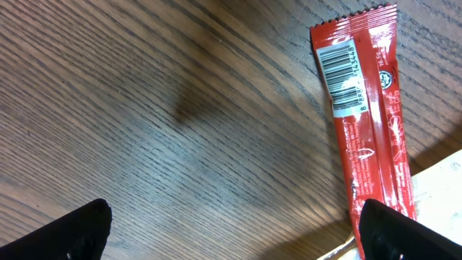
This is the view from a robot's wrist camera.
How far should I advance the hand so its fingertips are level with the red stick packet seen at x=354, y=40? Roughly is fine. Spell it out.
Thirty-nine millimetres
Gripper needs to go left or right to reach the red stick packet seen at x=354, y=40?
Right
Tell me the up/down offset of the red stick packet seen at x=354, y=40 relative to the end effector's line of sight in the wrist image. Roughly is fine. Spell it out.
Sixty-three millimetres up
